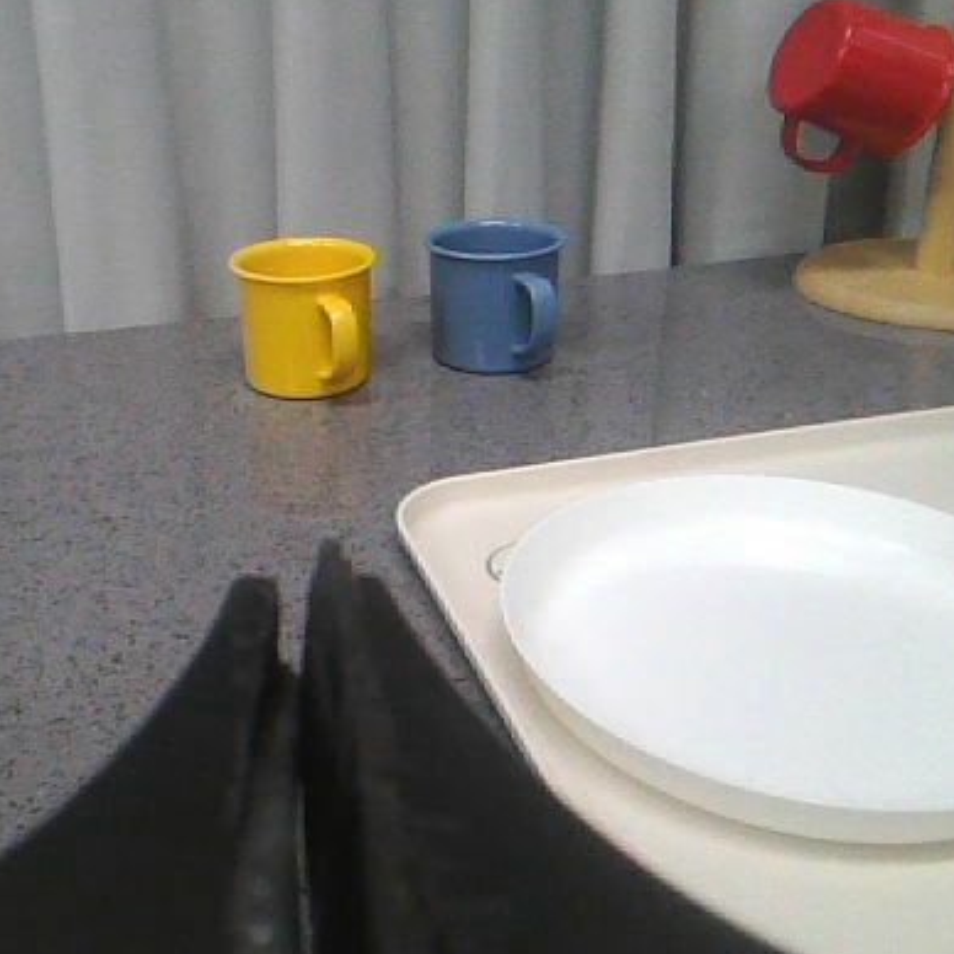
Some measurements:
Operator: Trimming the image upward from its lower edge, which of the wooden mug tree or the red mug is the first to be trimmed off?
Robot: The wooden mug tree
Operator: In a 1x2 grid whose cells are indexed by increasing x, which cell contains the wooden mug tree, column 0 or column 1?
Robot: Column 1
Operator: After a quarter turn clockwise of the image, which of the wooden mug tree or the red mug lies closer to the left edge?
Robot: The wooden mug tree
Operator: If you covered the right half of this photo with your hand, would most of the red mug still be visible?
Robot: No
